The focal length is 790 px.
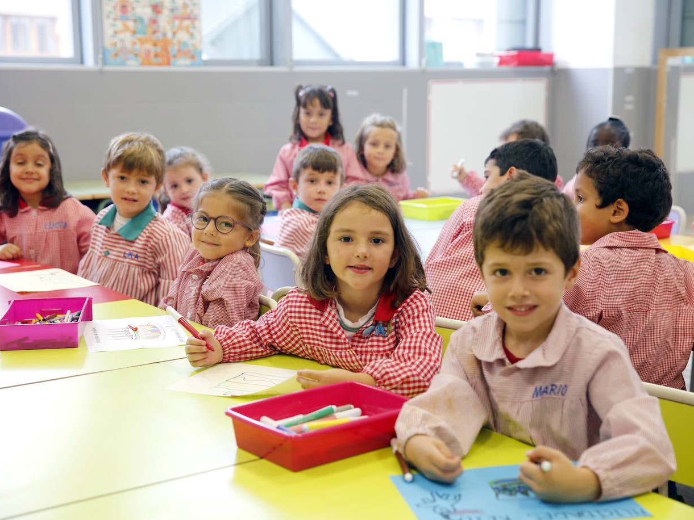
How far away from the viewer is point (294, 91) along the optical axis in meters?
5.69

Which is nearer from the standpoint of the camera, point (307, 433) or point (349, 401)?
point (307, 433)

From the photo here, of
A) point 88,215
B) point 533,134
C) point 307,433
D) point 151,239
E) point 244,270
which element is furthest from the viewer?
point 533,134

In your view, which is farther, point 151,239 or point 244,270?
point 151,239

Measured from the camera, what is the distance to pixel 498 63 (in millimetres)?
7279

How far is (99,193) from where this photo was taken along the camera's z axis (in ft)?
14.9

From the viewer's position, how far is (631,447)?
43.2 inches

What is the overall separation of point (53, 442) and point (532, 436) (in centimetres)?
82

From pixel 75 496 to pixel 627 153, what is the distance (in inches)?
63.1

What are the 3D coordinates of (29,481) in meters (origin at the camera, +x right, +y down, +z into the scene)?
(-0.49, 0.34, 1.23)

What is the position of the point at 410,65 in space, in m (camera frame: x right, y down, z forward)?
(0.55, -1.69, 6.85)

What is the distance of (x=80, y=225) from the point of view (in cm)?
337

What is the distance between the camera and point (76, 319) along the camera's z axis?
2.13 m

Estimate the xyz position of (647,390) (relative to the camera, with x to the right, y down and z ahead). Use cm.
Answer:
(55, 24, 144)

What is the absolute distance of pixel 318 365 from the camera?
1.81 meters

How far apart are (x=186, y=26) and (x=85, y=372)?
445 centimetres

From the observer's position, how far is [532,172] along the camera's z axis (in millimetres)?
2827

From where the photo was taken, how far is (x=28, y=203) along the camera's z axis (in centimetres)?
337

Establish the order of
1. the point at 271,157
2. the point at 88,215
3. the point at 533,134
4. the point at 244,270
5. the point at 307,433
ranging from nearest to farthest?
the point at 307,433, the point at 244,270, the point at 88,215, the point at 533,134, the point at 271,157

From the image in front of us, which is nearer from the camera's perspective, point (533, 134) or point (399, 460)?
point (399, 460)

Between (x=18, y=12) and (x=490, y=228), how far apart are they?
4.90 metres

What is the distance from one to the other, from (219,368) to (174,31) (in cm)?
442

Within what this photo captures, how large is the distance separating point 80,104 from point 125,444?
4.40 meters
